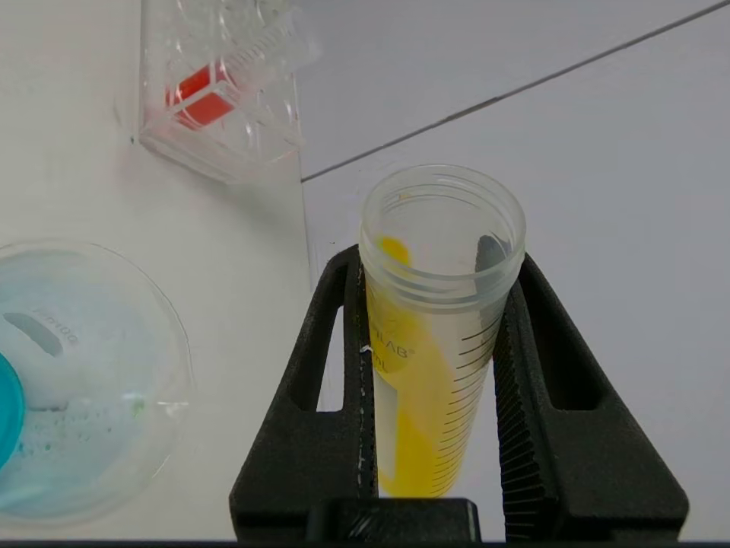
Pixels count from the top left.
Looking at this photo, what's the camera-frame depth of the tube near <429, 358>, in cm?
10.8 centimetres

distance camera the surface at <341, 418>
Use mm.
81 millimetres

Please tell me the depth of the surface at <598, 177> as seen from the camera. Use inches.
13.2 inches

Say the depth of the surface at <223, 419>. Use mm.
319 millimetres

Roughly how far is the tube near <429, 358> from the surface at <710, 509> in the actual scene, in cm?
26.6 centimetres

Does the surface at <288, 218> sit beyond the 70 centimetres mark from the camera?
no

